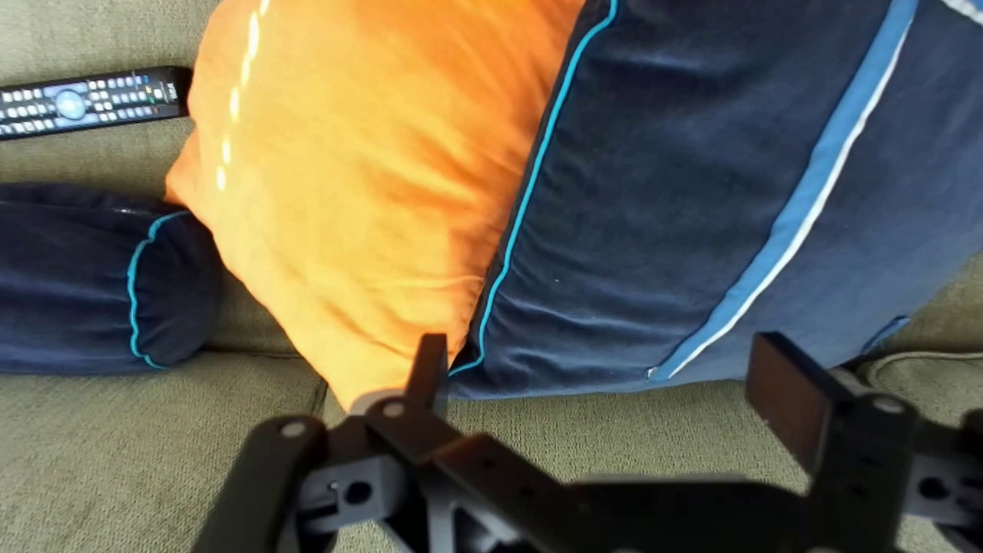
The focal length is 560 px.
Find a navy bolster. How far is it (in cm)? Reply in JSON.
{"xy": [93, 285], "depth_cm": 48.9}
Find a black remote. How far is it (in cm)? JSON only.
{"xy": [85, 104], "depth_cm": 54.9}
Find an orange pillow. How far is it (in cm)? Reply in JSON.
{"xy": [345, 177], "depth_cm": 37.6}
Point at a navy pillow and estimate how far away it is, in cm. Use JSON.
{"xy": [676, 169], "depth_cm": 26.8}
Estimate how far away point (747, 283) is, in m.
0.305
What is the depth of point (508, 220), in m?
0.345
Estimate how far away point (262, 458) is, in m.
0.098
